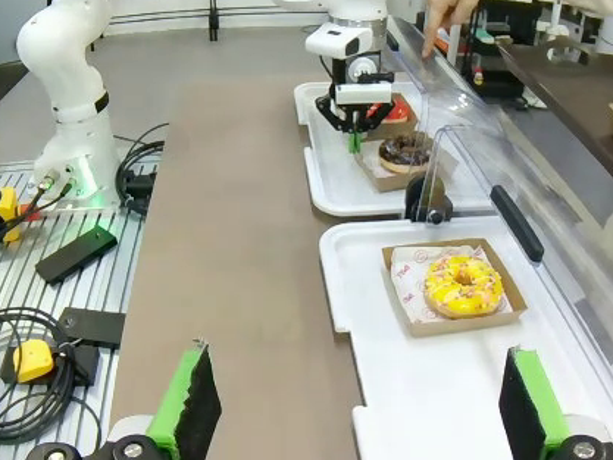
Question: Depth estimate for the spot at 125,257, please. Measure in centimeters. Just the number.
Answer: 91

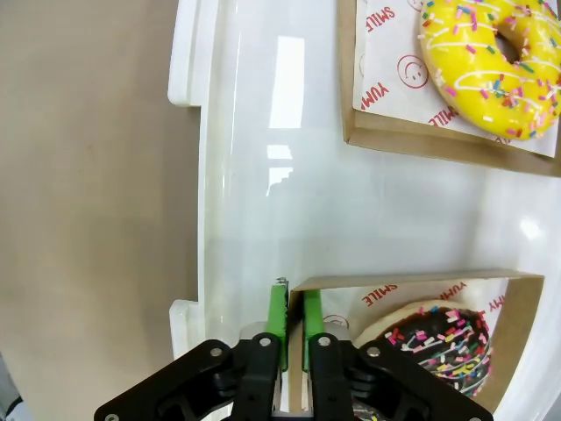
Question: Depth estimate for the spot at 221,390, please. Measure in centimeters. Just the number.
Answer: 9

